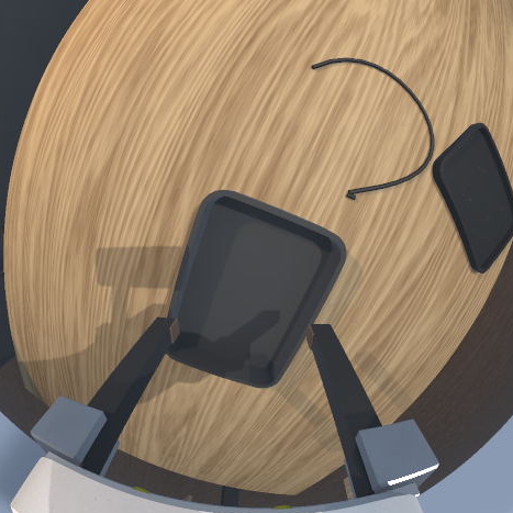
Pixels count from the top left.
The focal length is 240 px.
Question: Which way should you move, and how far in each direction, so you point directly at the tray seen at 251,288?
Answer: Right: 3mm; up: 3mm

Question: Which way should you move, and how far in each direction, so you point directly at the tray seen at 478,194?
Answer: Right: 271mm; up: 113mm

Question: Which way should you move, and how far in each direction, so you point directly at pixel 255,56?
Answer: Right: 8mm; up: 228mm

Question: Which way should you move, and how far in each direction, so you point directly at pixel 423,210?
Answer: Right: 181mm; up: 85mm

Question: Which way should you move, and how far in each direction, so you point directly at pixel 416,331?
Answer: Right: 206mm; down: 60mm

